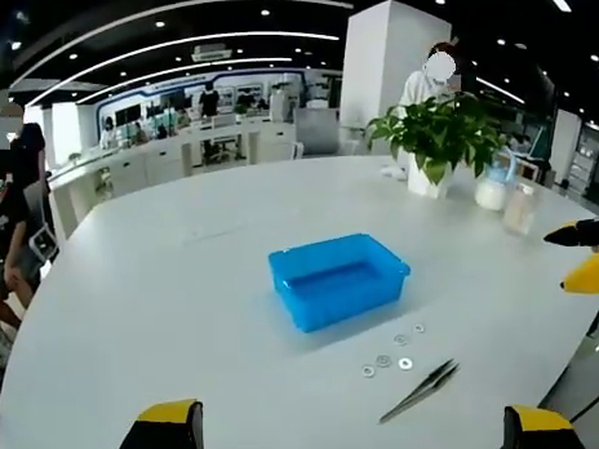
Looking at this photo, what's the depth of the spot at pixel x=174, y=80?
a. 2.70 metres
b. 4.52 metres
-> b.
What depth would a depth sensor at the camera report for the spot at pixel x=355, y=93?
a. 6.18 metres
b. 3.01 metres
c. 1.47 metres
-> b.
Could you estimate how far the spot at pixel x=560, y=382 is from the camera?
a. 0.18 metres
b. 0.26 metres
c. 0.09 metres
d. 0.12 metres
-> a.
I need to know which is nearer the camera, the spot at pixel x=369, y=79 or the spot at pixel x=217, y=419.
a. the spot at pixel x=369, y=79
b. the spot at pixel x=217, y=419
-> b.
Identify whichever of the spot at pixel x=355, y=179 and the spot at pixel x=318, y=78 lies farther from the camera.
a. the spot at pixel x=355, y=179
b. the spot at pixel x=318, y=78
-> b.
The spot at pixel x=217, y=419 to the spot at pixel x=560, y=382, how far?
a. 0.76 metres
b. 0.43 metres
-> b.
Estimate the distance that separates the spot at pixel x=355, y=179 and the spot at pixel x=369, y=79.
a. 5.12 metres
b. 2.48 metres
-> b.
Distance between the spot at pixel x=318, y=78 and the spot at pixel x=174, y=80 please
a. 2.98 metres
b. 1.52 metres
-> a.
